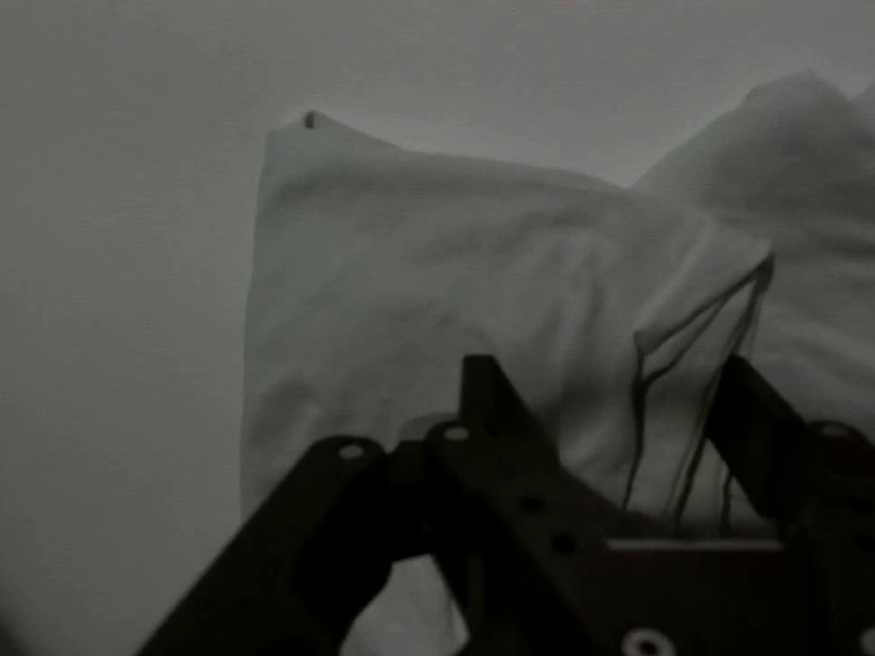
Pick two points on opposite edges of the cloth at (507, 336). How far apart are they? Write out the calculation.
True span ≈ 14.3 cm
Opposite edges: (247, 310), (725, 358)
Apparent span = √((725 − 247)² + (358 − 310)²) = 480 px
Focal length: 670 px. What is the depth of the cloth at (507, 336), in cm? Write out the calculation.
Distance from the camera = focal length × true span ÷ apparent span = 670 × 14.3 ÷ 480 = 20.0 cm
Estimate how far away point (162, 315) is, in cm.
25.3
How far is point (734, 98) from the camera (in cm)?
15.7
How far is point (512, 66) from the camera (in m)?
0.172
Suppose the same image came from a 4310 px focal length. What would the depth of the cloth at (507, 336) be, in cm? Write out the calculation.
Distance from the camera = focal length × true span ÷ apparent span = 4310 × 14.3 ÷ 480 = 128.4 cm
